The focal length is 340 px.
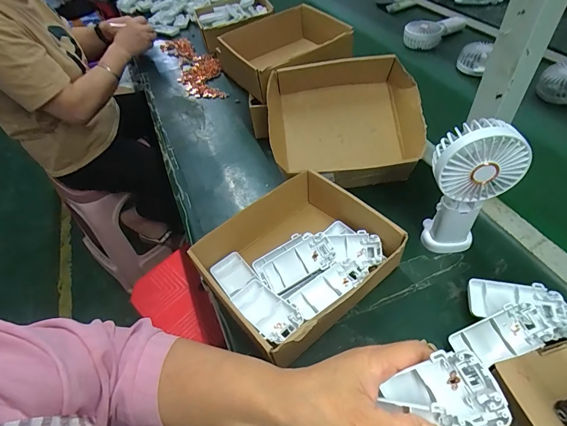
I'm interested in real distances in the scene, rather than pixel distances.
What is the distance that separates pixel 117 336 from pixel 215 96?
0.595m

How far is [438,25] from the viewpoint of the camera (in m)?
0.825

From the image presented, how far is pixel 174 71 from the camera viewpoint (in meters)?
0.933

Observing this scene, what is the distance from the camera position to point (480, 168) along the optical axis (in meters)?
0.347

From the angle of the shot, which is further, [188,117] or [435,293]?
[188,117]

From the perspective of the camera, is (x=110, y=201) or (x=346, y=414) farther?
(x=110, y=201)

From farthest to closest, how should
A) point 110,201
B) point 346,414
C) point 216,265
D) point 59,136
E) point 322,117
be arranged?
point 110,201 > point 59,136 > point 322,117 > point 216,265 > point 346,414

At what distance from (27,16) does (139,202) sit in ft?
1.840

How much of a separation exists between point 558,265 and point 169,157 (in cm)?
64.3

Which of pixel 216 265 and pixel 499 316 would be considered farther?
pixel 216 265

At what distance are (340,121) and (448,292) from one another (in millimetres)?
322

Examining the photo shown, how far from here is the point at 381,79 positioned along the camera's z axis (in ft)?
1.940

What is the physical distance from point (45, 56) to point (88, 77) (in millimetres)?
92

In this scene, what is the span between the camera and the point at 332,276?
16.54 inches

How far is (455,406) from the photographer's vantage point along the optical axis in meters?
0.249

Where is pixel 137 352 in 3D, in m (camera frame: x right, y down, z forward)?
(-0.141, 0.134, 0.327)

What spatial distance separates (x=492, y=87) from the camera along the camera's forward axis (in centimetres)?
40.5

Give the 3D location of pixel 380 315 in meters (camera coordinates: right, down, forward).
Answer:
(0.118, 0.124, 0.412)

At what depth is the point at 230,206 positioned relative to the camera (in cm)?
56.0

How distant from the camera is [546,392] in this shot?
0.300 m

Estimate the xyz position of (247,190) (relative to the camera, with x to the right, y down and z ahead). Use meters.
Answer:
(-0.061, -0.038, 0.579)

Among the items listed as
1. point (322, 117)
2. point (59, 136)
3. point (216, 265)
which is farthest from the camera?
point (59, 136)

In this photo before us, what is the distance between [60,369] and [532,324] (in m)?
0.449
